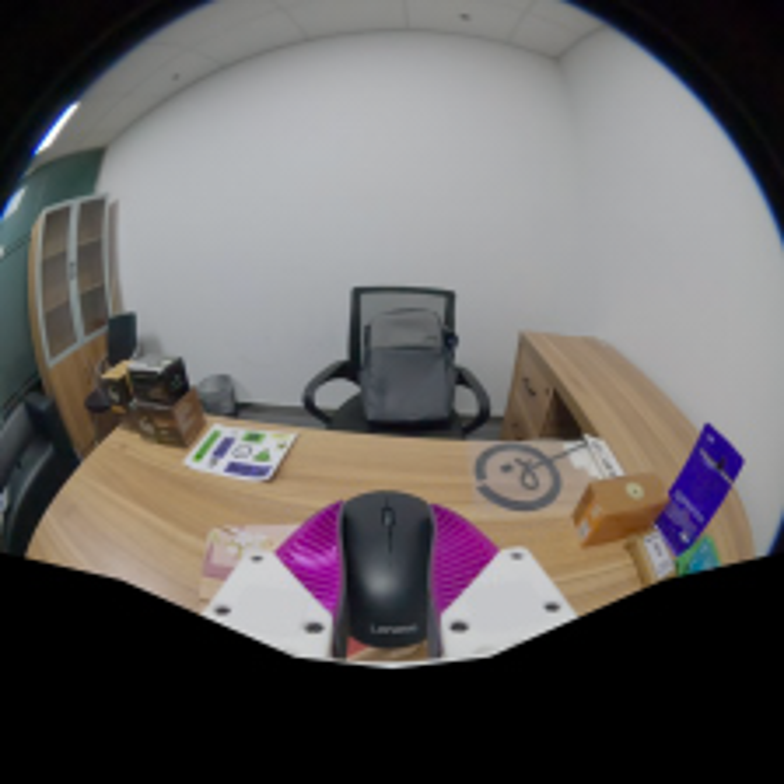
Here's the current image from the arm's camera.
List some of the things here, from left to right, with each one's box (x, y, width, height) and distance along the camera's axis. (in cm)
black and brown box: [130, 354, 59, 52], 43.4 cm
brown cardboard box: [133, 388, 73, 56], 49.4 cm
gray trash bin: [196, 374, 42, 42], 177.8 cm
black office chair: [304, 287, 186, 151], 119.3 cm
gray backpack: [360, 308, 98, 119], 107.0 cm
brown cardboard box: [574, 472, 94, 74], 30.3 cm

